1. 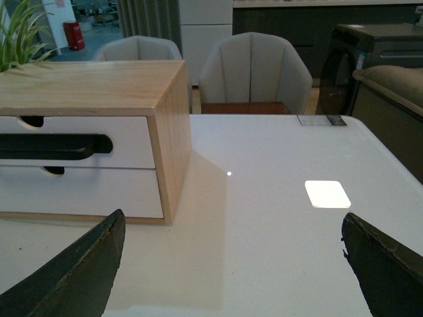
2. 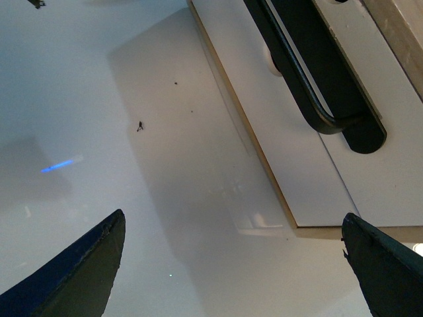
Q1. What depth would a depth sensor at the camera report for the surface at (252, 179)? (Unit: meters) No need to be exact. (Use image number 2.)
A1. 0.33

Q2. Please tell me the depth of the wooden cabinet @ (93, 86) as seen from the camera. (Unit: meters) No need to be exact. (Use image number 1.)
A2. 0.41

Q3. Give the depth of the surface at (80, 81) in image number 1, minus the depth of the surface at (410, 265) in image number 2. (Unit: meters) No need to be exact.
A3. 0.36

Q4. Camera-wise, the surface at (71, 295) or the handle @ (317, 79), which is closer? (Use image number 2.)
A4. surface at (71, 295)

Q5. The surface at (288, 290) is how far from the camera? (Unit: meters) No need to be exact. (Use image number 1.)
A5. 0.36

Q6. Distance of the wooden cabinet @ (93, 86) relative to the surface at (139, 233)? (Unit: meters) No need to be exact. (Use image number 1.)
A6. 0.25

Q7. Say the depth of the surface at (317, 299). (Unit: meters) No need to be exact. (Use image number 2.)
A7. 0.31

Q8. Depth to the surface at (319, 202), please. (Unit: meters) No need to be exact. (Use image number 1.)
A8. 0.51

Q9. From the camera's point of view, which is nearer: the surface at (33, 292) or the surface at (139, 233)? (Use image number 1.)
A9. surface at (33, 292)

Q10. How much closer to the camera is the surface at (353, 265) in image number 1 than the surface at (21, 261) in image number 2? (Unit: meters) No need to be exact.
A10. 0.16

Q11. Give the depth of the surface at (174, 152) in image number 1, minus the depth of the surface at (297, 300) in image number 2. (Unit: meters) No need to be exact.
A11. 0.15

